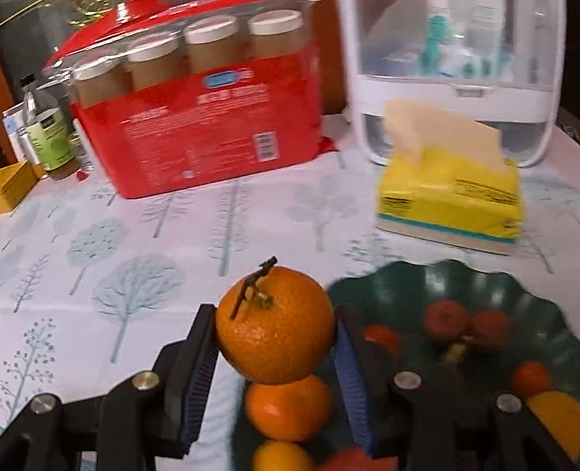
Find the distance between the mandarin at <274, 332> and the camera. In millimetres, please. 98mm
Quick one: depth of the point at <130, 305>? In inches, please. 12in
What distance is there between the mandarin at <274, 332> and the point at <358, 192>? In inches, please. 12in
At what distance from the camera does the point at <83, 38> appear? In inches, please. 12in
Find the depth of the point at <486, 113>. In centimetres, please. 31cm
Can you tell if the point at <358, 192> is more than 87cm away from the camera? no
